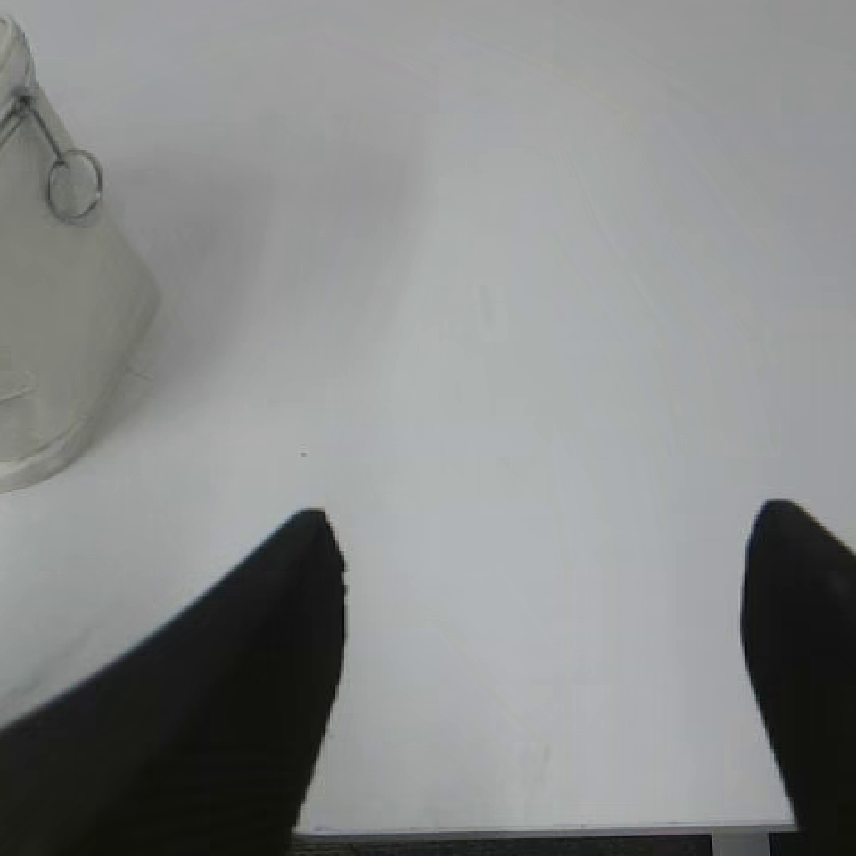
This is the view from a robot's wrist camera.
Horizontally speaking, is the bag at (45, 341) right of the tool tip? Write 1 for yes and 0 for no. Answer: 0
Suppose you drive the end effector forward by 100 millimetres. Would you still come up short of the bag at (45, 341)? Write 1 for yes and 0 for no. Answer: 1
